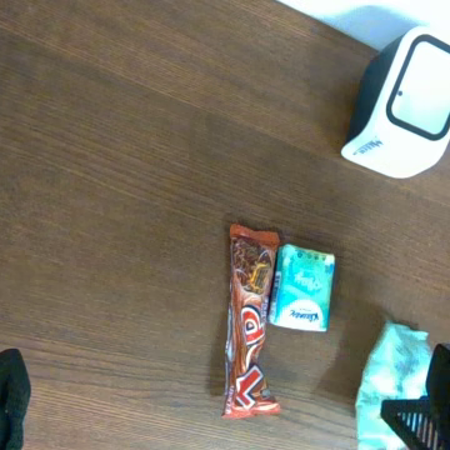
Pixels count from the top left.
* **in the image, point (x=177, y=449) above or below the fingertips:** Below
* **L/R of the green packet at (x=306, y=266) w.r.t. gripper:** Right
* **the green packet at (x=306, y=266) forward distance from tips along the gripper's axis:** 255 millimetres
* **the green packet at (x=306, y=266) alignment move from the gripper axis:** 71 millimetres right and 130 millimetres down
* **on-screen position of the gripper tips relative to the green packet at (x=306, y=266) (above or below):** Below
